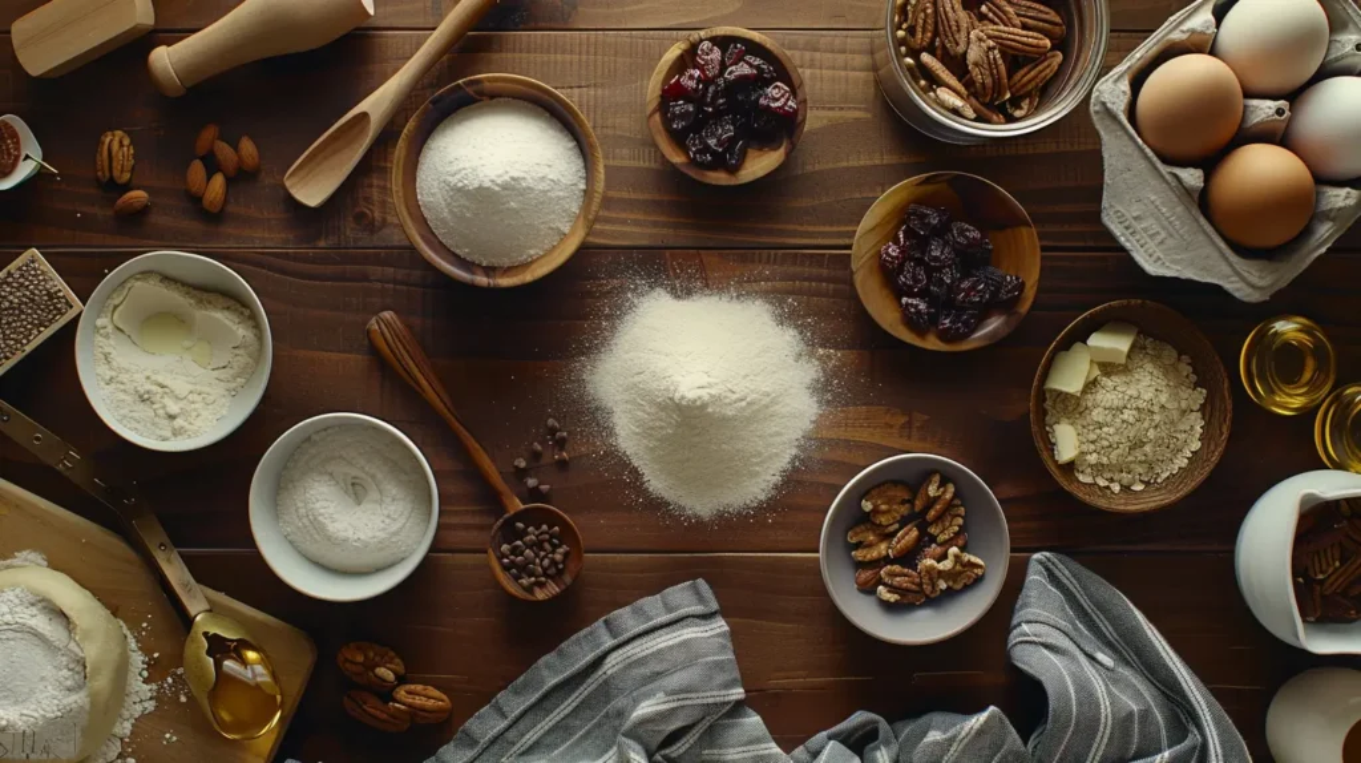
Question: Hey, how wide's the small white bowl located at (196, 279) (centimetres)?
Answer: 10.5 cm

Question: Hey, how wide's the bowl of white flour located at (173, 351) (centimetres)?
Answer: 10.4 cm

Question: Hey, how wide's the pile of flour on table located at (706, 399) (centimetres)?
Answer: 12.4 cm

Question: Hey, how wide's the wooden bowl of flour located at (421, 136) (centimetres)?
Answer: 10.9 cm

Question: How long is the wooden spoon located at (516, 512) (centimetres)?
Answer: 17.6 cm

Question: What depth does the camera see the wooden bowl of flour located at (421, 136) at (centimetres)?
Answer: 72.6 cm

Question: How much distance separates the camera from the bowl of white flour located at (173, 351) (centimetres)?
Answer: 73.6 cm

